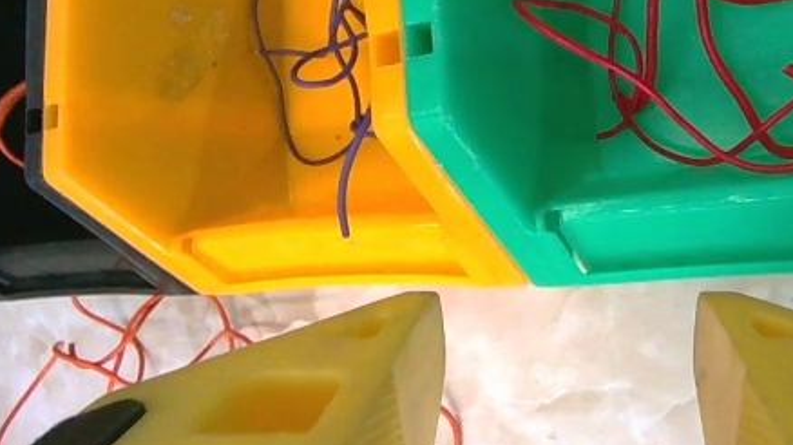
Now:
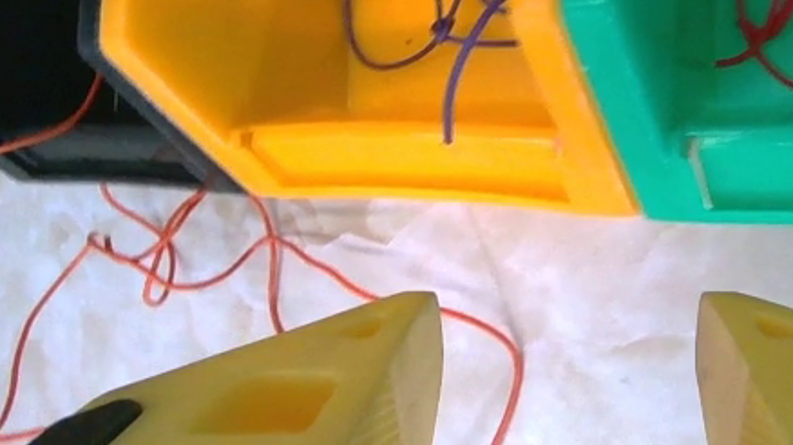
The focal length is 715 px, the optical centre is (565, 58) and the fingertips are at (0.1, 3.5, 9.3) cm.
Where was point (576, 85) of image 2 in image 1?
[442, 178]
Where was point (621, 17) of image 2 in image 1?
[460, 121]
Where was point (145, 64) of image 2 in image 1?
[85, 187]
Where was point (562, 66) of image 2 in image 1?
[425, 163]
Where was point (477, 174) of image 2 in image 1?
[395, 258]
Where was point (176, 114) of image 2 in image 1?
[118, 229]
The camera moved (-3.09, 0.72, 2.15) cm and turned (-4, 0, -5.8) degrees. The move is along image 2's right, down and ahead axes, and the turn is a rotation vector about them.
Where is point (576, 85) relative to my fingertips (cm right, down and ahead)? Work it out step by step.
Match in image 1: (442, 178)
Lens distortion: small
Without the rotation = (442, 178) rotated by (4, 0, 5.8) degrees = (434, 114)
Disparity in x = 434 - 576 = -142 px
Pixels from centre = 434 - 565 = -131 px
Depth = (focal length × move right - pixels from centre × move ahead) / disparity = (715 × (-3.09) - (-131) × 2.15) / (-142) = (-2209.35 - (-281.65)) / (-142) = -1927.7 / (-142) = 13.6 cm
Right of the camera = (x - centre x) × depth / focal length = (576 - 565) × 13.6 / 715 = 0.2 cm
Down from the camera = (y - centre y) × depth / focal length = (85 - 58) × 13.6 / 715 = 0.5 cm
From the fingertips = (right, down, depth) - fingertips = (0.2, 0.5, 13.6) - (0.1, 3.5, 9.3) = (0.1, -3.0, 4.3) cm
If I closed now, would that point be between the fingertips? no
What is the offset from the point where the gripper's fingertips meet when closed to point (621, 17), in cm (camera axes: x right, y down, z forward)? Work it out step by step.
Match in image 1: (460, 121)
Lens distortion: small
Without the rotation = (460, 121) rotated by (4, 0, 5.8) degrees = (457, 60)
Disparity in x = 457 - 621 = -164 px
Pixels from centre = 457 - 565 = -108 px
Depth = (focal length × move right - pixels from centre × move ahead) / disparity = (715 × (-3.09) - (-108) × 2.15) / (-164) = (-2209.35 - (-232.2)) / (-164) = -1977.15 / (-164) = 12.1 cm
Right of the camera = (x - centre x) × depth / focal length = (621 - 565) × 12.1 / 715 = 0.9 cm
Down from the camera = (y - centre y) × depth / focal length = (17 - 58) × 12.1 / 715 = -0.7 cm
From the fingertips = (right, down, depth) - fingertips = (0.9, -0.7, 12.1) - (0.1, 3.5, 9.3) = (0.8, -4.2, 2.8) cm
If I closed now, would that point be between the fingertips? no
